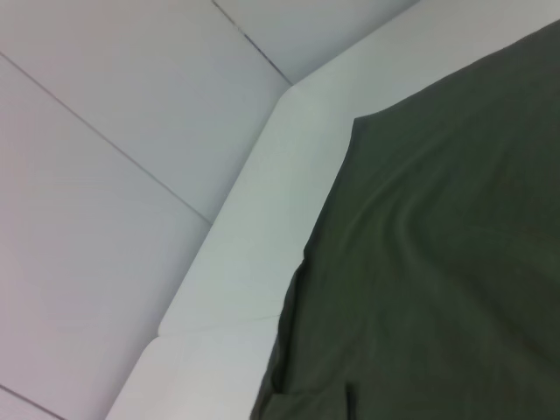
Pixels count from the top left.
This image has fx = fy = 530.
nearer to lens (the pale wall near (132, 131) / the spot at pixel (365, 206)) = spot at pixel (365, 206)
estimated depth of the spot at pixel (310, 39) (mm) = 1029
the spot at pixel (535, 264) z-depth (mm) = 380
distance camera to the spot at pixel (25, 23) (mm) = 811
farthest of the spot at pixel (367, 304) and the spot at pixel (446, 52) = spot at pixel (446, 52)
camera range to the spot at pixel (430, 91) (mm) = 663
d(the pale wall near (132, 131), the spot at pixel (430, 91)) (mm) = 502
